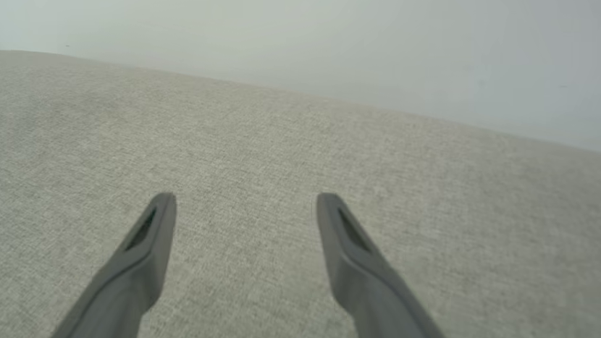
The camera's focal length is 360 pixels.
The pale wall near (287, 14) lies at roughly 17.6 inches from the camera.
The image puts the spot at (463, 292) at a depth of 5.7 inches.
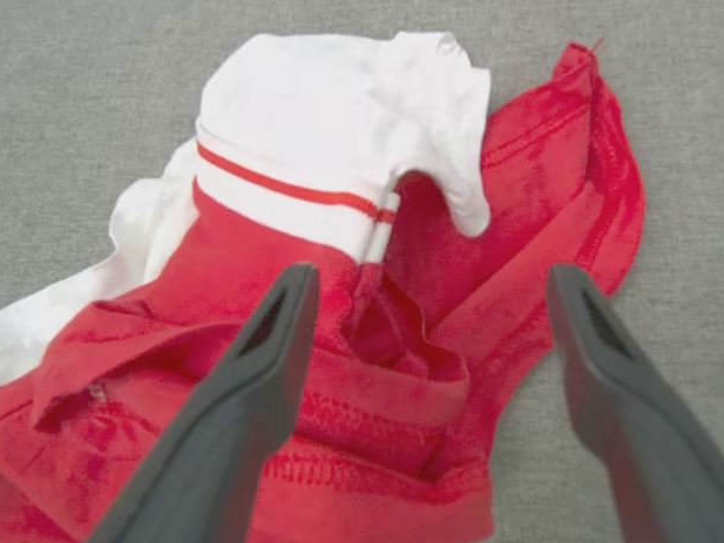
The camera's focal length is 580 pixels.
The spot at (586, 206) lies at roughly 7.6 inches from the camera.
The image puts the spot at (298, 524) at a depth of 6.1 inches.
